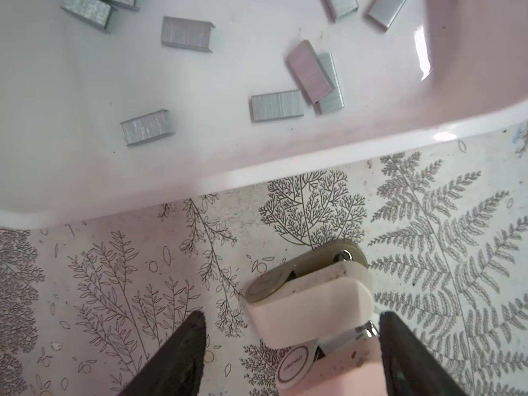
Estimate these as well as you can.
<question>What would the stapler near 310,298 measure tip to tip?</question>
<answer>Roughly 2.4 inches at its longest.</answer>
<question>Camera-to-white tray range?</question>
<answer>The depth is 4.2 inches.</answer>
